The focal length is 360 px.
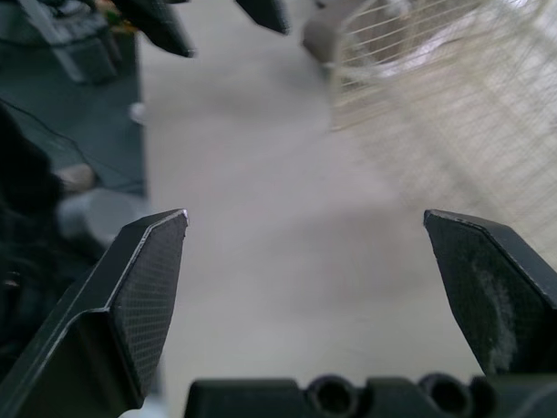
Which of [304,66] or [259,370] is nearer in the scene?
[259,370]

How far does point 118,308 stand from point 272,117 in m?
0.288

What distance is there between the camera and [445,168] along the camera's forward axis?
288 millimetres

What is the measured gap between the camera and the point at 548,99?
305 mm

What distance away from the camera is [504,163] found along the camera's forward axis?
0.282 meters

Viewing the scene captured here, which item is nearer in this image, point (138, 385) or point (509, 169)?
point (138, 385)

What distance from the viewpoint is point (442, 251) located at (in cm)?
9.2

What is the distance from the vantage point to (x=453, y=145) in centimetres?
29.7

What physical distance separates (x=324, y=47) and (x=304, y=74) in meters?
0.031

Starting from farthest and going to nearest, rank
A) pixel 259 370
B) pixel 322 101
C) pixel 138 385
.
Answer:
pixel 322 101 → pixel 259 370 → pixel 138 385

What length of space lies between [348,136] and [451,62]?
0.430 ft

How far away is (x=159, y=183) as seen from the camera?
31.3 cm

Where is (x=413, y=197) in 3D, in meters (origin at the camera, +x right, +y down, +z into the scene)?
(0.106, -0.010, 0.279)

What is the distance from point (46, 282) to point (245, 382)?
1.191 feet

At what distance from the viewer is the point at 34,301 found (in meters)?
0.317

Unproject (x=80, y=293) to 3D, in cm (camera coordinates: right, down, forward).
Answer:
(-3.4, 1.5, 6.1)

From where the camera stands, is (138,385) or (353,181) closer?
(138,385)

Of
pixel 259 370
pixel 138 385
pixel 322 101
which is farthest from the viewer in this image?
pixel 322 101

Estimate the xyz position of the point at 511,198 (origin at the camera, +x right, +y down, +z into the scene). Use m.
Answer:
(0.178, -0.008, 0.267)

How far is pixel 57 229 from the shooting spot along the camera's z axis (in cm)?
39.1

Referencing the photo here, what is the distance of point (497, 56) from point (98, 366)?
39.8 centimetres

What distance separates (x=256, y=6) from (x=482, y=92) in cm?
22.3

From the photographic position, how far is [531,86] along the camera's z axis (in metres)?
0.313
